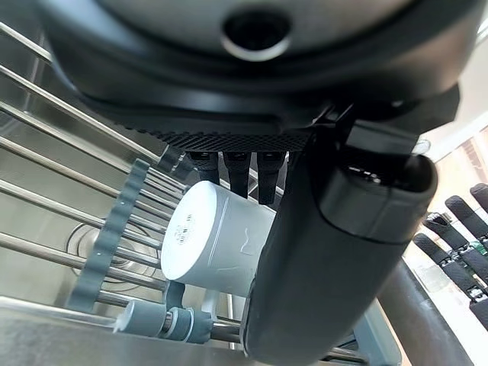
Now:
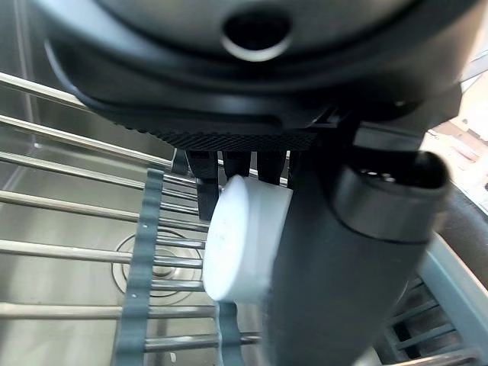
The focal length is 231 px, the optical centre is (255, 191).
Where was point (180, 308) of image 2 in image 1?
[136, 275]
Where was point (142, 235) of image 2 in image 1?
[117, 209]
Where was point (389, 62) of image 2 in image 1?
on the gripper
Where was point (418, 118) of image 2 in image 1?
on the gripper
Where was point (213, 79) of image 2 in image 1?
on the gripper
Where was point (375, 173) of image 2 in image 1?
on the gripper
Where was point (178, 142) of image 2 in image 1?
on the gripper
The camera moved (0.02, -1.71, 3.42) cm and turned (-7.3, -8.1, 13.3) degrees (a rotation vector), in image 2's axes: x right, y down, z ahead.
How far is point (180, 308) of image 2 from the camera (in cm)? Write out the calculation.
In image 1: (136, 275)
Lens distortion: small
With the camera's turn undone = (136, 275) rotated by (7.3, 8.1, -13.3) degrees = (195, 259)
Parallax in y = 259 - 308 = -49 px
Pixels from centre = 259 - 191 = 68 px
Depth = (focal length · move down - pixels from centre · move ahead) / parallax = (231 · (-1.71) - 68 · 3.42) / (-49) = (-395.01 - 232.56) / (-49) = -627.57 / (-49) = 12.8 cm
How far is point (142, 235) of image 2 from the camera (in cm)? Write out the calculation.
In image 1: (117, 209)
Lens distortion: small
With the camera's turn undone = (117, 209) rotated by (7.3, 8.1, -13.3) degrees = (163, 205)
Parallax in y = 205 - 235 = -30 px
Pixels from centre = 205 - 191 = 14 px
Depth = (focal length · move down - pixels from centre · move ahead) / parallax = (231 · (-1.71) - 14 · 3.42) / (-30) = (-395.01 - 47.88) / (-30) = -442.89 / (-30) = 14.8 cm
